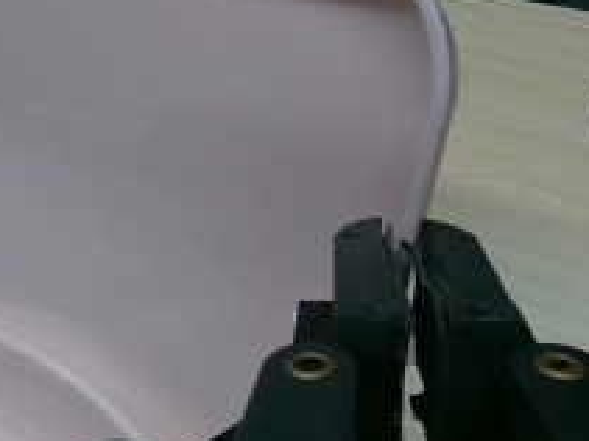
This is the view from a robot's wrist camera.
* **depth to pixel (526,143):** 36.2 centimeters.
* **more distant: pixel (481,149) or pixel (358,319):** Pixel (481,149).
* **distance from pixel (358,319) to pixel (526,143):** 32.0 centimeters.
